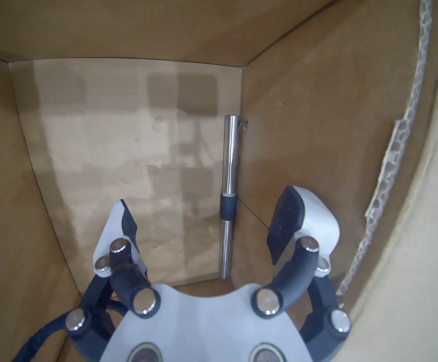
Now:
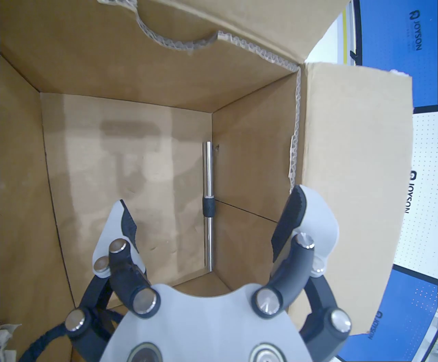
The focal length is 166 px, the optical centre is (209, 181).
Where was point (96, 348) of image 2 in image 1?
on the gripper
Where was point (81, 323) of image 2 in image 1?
on the gripper
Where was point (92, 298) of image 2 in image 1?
on the gripper
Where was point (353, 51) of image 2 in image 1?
out of view
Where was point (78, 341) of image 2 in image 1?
on the gripper
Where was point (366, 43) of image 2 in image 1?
out of view
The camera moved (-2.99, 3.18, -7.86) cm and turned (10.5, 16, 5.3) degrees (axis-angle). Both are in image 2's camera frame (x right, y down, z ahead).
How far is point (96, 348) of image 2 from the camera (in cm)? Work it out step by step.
Same point in image 1: it moves with the camera, so can't triangulate
Depth ≈ 6.2 cm
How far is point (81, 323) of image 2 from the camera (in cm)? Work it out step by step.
Same point in image 1: it moves with the camera, so can't triangulate
Depth ≈ 6.5 cm
